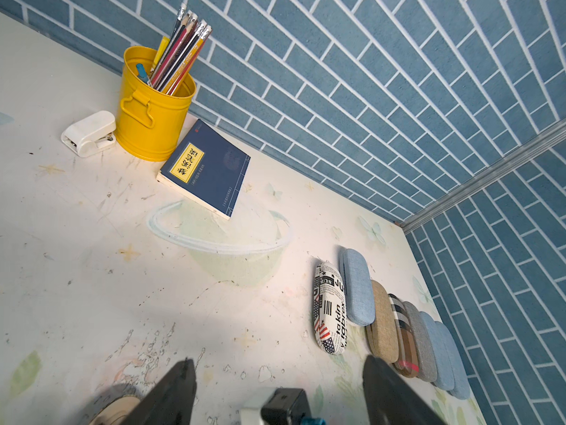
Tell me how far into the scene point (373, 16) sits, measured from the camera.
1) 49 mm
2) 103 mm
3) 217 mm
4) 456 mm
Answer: 4
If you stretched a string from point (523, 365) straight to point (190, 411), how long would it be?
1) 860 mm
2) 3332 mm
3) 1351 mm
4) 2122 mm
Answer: 1
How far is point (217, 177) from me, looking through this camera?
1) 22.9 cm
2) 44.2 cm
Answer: 2
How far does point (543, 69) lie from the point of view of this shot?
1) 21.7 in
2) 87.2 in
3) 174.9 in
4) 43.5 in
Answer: 1
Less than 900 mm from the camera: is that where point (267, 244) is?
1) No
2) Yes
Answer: 2
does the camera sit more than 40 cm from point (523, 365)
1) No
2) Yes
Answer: 2
